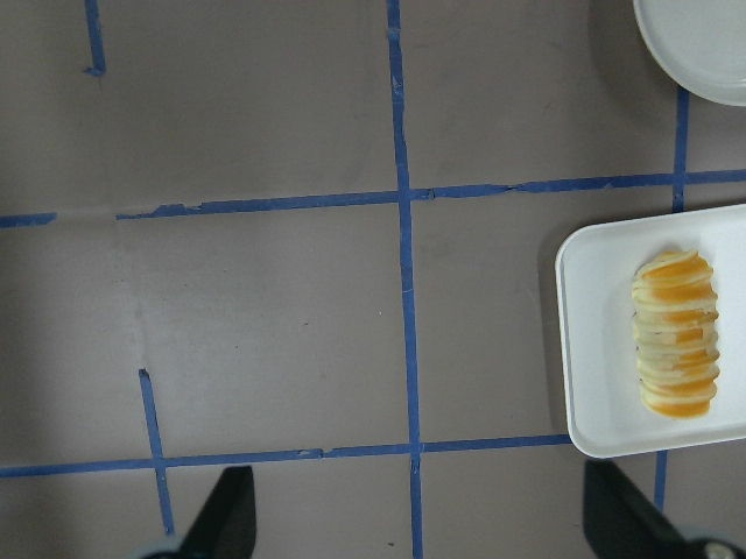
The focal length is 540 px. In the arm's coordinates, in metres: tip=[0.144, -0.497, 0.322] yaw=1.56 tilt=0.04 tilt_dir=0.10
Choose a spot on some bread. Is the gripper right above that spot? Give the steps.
Bread: at (674, 297)
Where the gripper would land: (388, 290)
Error right in the picture ≈ 0.233 m
Error up in the picture ≈ -0.003 m
Picture right, in the arm's axes = (cos(yaw), sin(yaw)) = (cos(1.56), sin(1.56)) = (0.011, 1.000)
Picture up, in the arm's axes = (-sin(yaw), cos(yaw)) = (-1.000, 0.011)
Move = error right × picture right + error up × picture up = 0.233 × (0.011, 1.000) + (-0.003) × (-1.000, 0.011) = (0.006, 0.233) m
Target = tip + move = (0.144, -0.497) + (0.006, 0.233) = (0.150, -0.264) m
Distance to move = √(0.006² + 0.233²) = 0.233 m
Lined up (within 0.02 m)? 0.233 ≥ 0.02, so no
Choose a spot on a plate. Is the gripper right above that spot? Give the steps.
Plate: at (610, 424)
Where the gripper would land: (388, 290)
Error right in the picture ≈ 0.205 m
Error up in the picture ≈ -0.132 m
Picture right, in the arm's axes = (cos(yaw), sin(yaw)) = (cos(1.56), sin(1.56)) = (0.011, 1.000)
Picture up, in the arm's axes = (-sin(yaw), cos(yaw)) = (-1.000, 0.011)
Move = error right × picture right + error up × picture up = 0.205 × (0.011, 1.000) + (-0.132) × (-1.000, 0.011) = (0.134, 0.204) m
Target = tip + move = (0.144, -0.497) + (0.134, 0.204) = (0.278, -0.293) m
Distance to move = √(0.134² + 0.204²) = 0.244 m
Lined up (within 0.02 m)? 0.244 ≥ 0.02, so no
